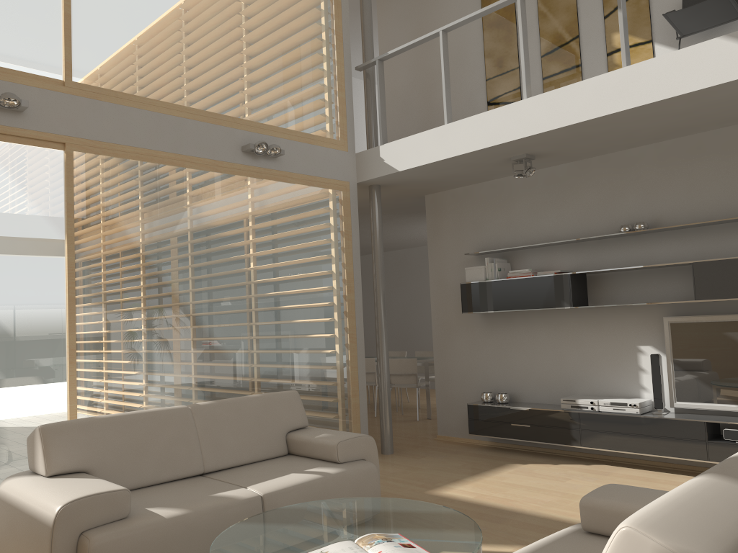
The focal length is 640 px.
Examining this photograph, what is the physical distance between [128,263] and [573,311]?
3854mm

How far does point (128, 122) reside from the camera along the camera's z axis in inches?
187

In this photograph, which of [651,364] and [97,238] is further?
[651,364]

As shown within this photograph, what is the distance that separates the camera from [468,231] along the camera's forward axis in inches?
265

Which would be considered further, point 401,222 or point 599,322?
point 401,222

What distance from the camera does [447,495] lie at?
4.77m

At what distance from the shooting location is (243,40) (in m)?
5.55

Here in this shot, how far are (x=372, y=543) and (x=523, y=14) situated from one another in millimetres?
4246

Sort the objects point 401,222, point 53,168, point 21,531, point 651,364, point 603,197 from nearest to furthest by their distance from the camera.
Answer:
point 21,531, point 53,168, point 651,364, point 603,197, point 401,222

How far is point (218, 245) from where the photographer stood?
17.1 ft

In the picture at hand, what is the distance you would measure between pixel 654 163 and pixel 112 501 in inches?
187

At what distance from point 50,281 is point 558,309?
427 cm

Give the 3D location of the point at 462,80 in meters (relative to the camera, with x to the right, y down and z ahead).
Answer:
(1.00, -2.10, 6.83)

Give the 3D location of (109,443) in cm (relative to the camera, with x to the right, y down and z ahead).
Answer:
(-147, 94, 361)

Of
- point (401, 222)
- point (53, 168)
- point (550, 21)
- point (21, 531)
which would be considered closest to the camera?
point (21, 531)

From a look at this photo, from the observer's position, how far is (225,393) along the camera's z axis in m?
5.14

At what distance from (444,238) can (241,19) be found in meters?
3.01

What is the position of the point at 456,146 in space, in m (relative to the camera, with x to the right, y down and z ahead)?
(0.75, -1.12, 5.49)

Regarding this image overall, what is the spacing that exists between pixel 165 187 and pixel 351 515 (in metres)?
2.97

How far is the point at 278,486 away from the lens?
11.8 feet

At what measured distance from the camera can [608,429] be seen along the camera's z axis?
17.4ft

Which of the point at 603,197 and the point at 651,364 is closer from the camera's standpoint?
the point at 651,364

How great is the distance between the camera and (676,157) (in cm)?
525
